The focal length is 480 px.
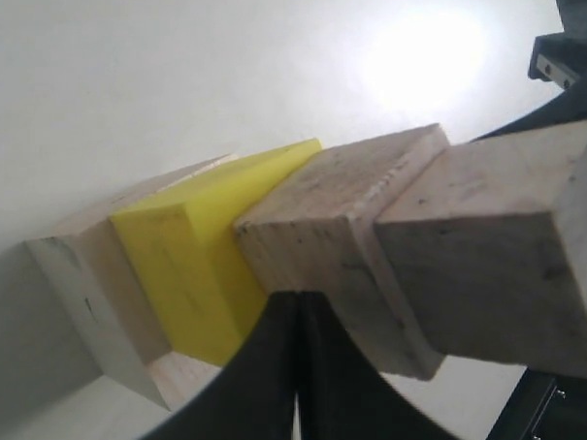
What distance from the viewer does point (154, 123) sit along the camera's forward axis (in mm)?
281

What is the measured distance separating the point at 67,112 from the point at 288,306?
0.201 m

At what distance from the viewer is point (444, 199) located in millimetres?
99

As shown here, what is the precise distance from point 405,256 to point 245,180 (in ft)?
0.208

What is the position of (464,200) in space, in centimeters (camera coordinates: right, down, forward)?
(3.4, -0.4, 9.4)

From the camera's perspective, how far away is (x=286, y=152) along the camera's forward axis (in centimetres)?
16.1

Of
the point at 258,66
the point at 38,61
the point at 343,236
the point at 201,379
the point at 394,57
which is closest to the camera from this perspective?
the point at 343,236

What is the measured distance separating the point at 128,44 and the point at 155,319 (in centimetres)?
17.0

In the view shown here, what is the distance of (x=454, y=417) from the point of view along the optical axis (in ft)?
1.472

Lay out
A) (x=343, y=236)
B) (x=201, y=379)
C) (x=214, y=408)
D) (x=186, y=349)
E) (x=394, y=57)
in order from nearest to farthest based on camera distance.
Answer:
(x=214, y=408) → (x=343, y=236) → (x=186, y=349) → (x=201, y=379) → (x=394, y=57)

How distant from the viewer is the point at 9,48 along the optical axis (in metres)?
0.236

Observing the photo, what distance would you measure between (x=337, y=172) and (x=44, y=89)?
0.608 ft

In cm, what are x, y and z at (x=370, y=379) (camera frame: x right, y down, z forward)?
(1.3, 2.6, 8.0)

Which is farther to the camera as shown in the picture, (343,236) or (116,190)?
(116,190)

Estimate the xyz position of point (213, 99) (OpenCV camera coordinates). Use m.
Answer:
(-0.052, -0.079, 0.308)

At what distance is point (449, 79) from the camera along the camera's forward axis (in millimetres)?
490

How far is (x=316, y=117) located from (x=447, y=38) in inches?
8.75

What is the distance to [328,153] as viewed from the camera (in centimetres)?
16.0

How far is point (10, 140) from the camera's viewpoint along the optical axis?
0.234 m

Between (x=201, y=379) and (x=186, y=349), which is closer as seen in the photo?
(x=186, y=349)

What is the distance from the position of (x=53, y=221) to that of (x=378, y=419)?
22.2cm

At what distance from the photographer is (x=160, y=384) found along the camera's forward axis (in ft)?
0.622

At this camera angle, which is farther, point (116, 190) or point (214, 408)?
point (116, 190)
